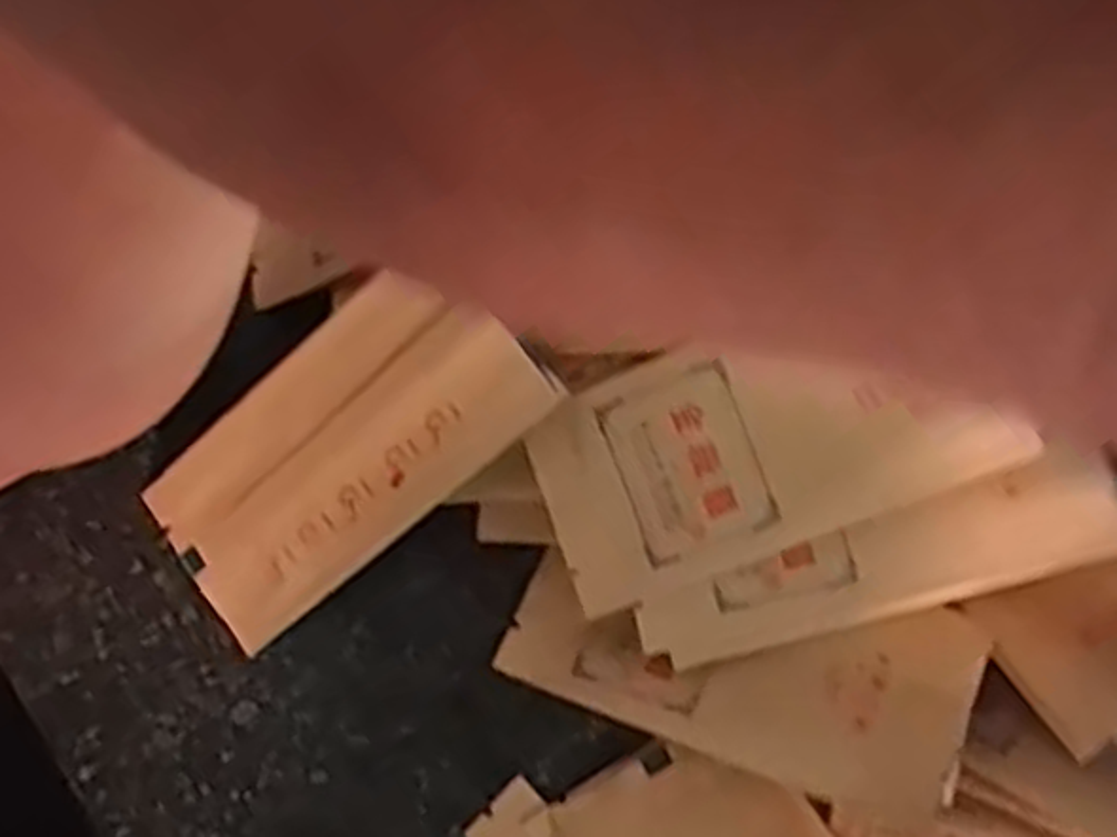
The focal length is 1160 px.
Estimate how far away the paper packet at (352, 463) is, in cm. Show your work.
Endpoints: (194, 581), (500, 323)
True size ≈ 9.9 cm
Size in the image = √((500 - 194)² + (581 - 323)²) = 400 px
Depth = focal length · true size / size in the image = 1160 · 9.9 / 400 = 28.7 cm
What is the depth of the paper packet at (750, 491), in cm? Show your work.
Endpoints: (578, 594), (1029, 425)
True size ≈ 11.1 cm
Size in the image = √((1029 - 578)² + (594 - 425)²) = 482 px
Depth = focal length · true size / size in the image = 1160 · 11.1 / 482 = 26.7 cm
